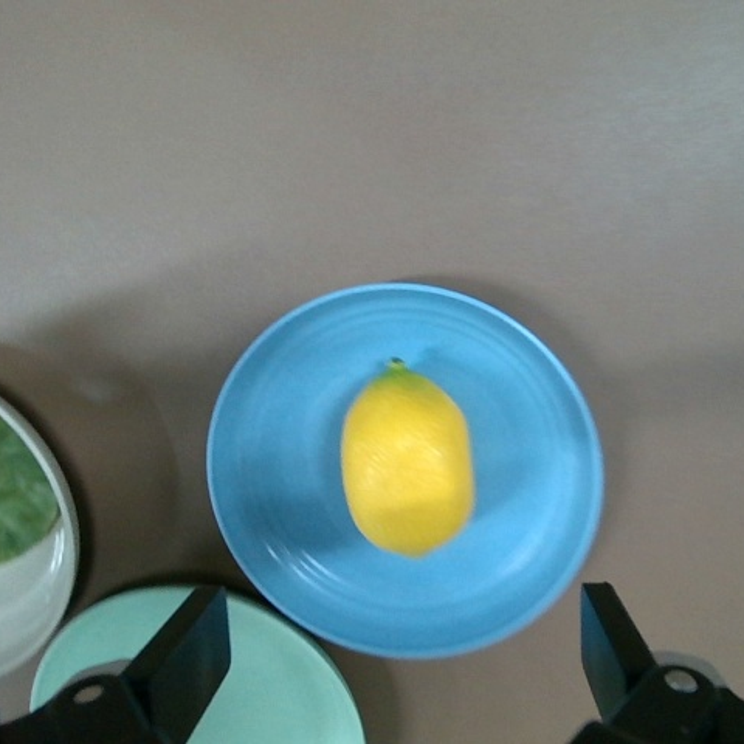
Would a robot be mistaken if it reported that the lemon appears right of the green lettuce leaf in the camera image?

No

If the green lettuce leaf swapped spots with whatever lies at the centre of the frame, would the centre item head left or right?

Left

